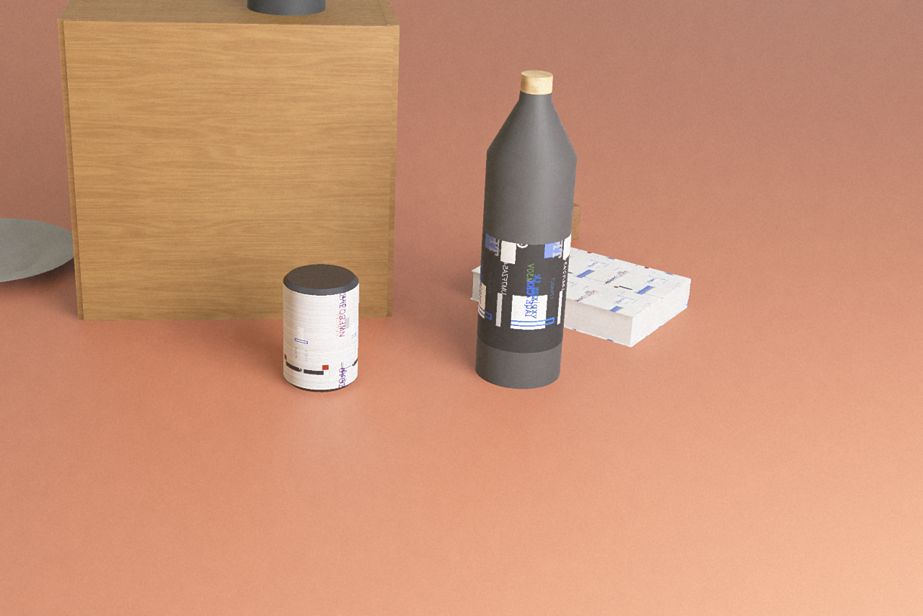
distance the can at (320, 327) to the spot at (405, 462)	0.17 m
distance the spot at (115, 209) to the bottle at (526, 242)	0.44 m
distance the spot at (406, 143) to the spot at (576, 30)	0.98 m
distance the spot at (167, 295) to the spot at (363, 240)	0.22 m
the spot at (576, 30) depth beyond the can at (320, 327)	1.69 m
